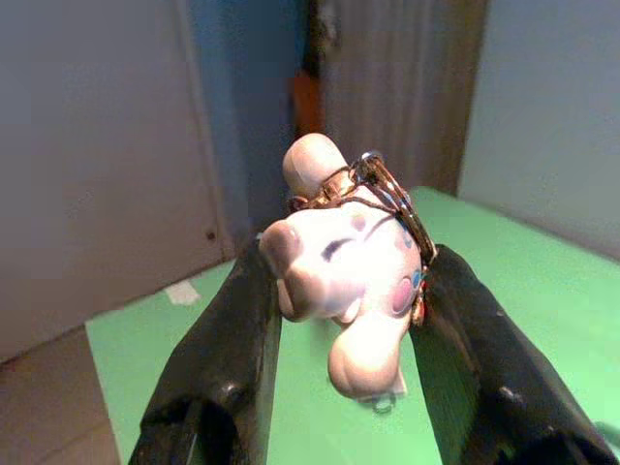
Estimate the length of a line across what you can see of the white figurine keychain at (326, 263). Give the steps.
Physical size ≈ 3.6 cm
Edge pixels: (260, 245), (422, 290)
Size in the image = sqrt((422 - 260)^2 + (290 - 245)^2) = 168 px
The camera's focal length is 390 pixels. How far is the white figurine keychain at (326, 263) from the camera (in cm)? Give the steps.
Distance from the camera = focal length * physical size / size in the image = 390 * 3.6 / 168 = 8.4 cm
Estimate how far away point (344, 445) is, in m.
0.330
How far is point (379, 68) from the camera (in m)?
0.879
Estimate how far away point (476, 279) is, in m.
0.080
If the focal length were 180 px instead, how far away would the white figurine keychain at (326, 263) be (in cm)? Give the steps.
Distance from the camera = focal length * physical size / size in the image = 180 * 3.6 / 168 = 3.9 cm
